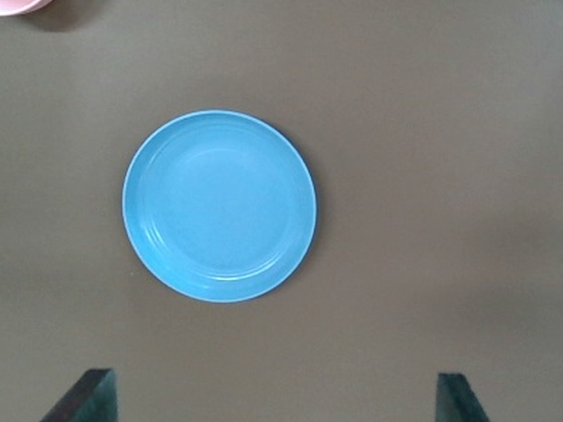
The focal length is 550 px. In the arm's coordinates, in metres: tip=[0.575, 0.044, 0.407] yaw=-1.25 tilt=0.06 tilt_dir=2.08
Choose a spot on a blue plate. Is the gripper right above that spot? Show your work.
Blue plate: pixel (218, 189)
Going straight down, the gripper lands at: (325, 195)
Offset right in the image ≈ -0.112 m
Offset up in the image ≈ 0.007 m
Image right, in the arm's axes = (cos(yaw), sin(yaw)) = (cos(-1.25), sin(-1.25)) = (0.315, -0.949)
Image up, in the arm's axes = (-sin(yaw), cos(yaw)) = (0.949, 0.315)
Move = offset right × image right + offset up × image up = -0.112 × (0.315, -0.949) + 0.007 × (0.949, 0.315) = (-0.029, 0.108) m
Goal = tip + move = (0.575, 0.044) + (-0.029, 0.108) = (0.546, 0.152) m
Distance to move = √((-0.029)² + 0.108²) = 0.112 m
Lined up (within 0.02 m)? 0.112 ≥ 0.02, so no
